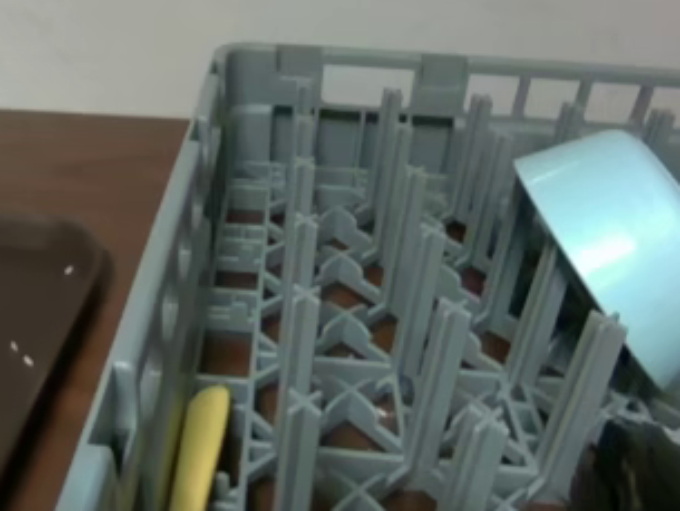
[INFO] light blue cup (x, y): [627, 246]
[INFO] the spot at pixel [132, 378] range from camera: 20.7 cm
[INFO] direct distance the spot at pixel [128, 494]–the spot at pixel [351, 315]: 17.2 cm
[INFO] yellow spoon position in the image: [190, 489]
